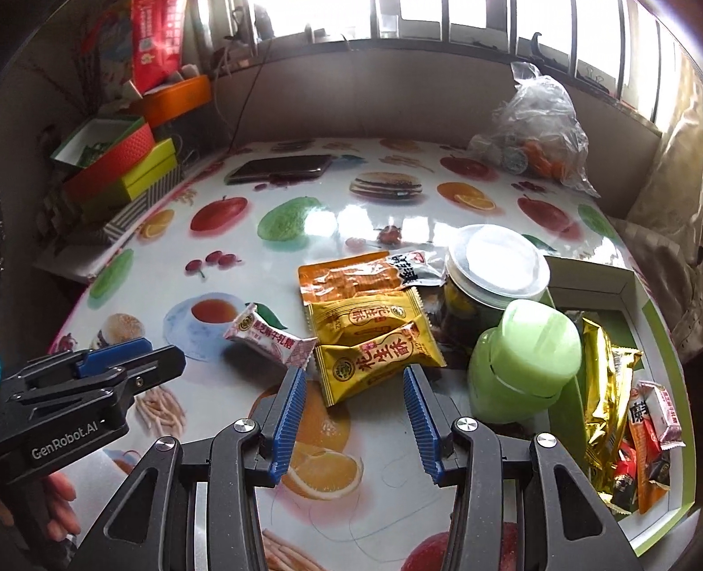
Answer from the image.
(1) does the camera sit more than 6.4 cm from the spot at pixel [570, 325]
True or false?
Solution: true
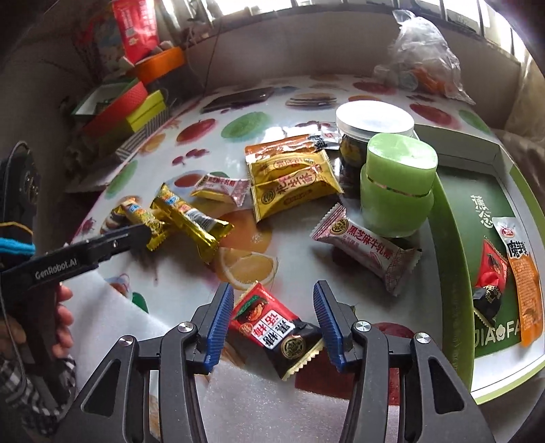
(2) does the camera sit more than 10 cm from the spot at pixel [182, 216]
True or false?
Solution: true
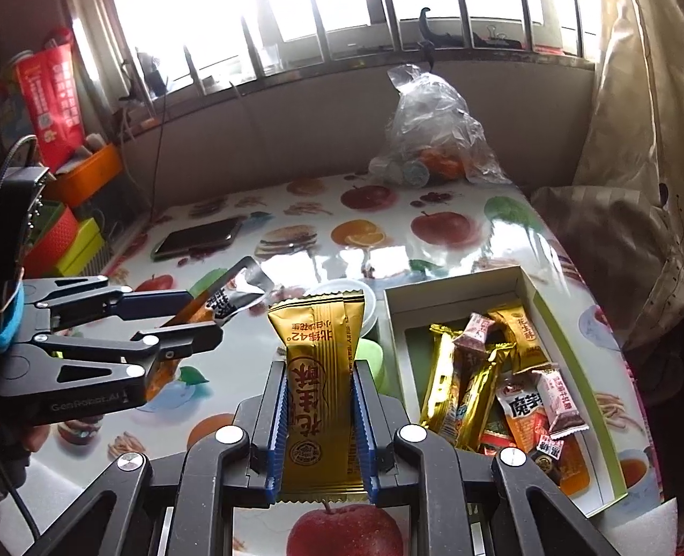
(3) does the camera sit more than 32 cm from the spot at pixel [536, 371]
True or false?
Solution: false
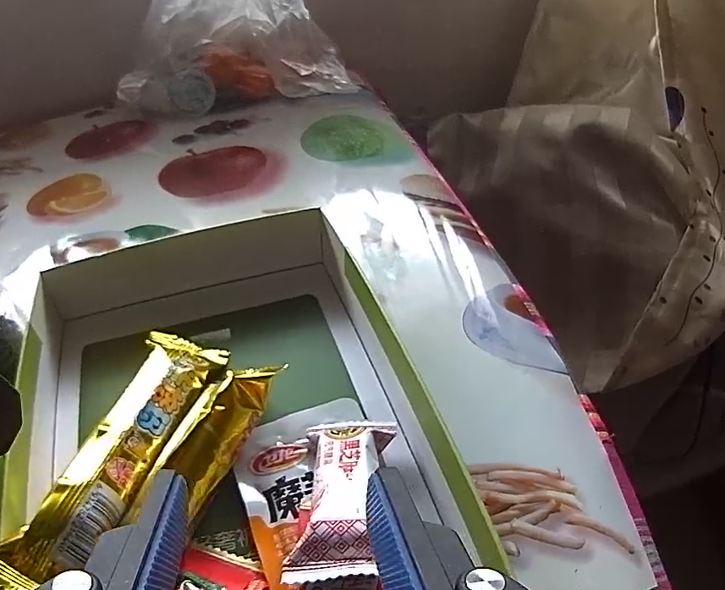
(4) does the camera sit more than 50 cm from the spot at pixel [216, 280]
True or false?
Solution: false
